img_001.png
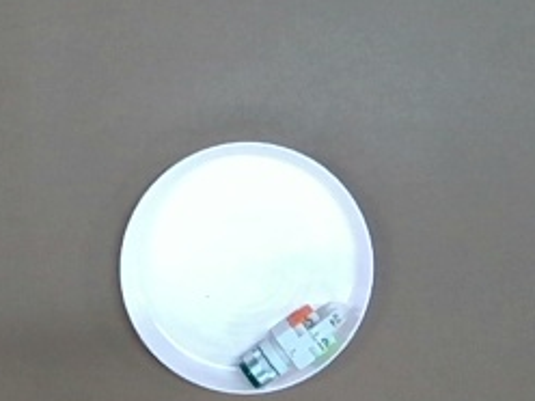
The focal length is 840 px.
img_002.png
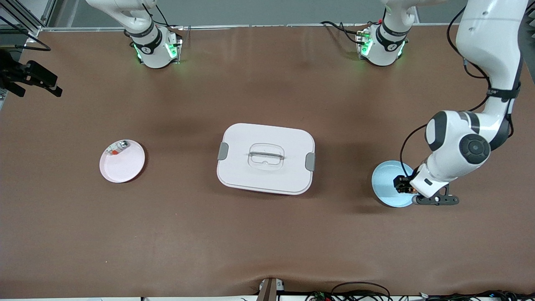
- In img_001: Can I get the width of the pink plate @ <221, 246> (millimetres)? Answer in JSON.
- {"result_mm": 187}
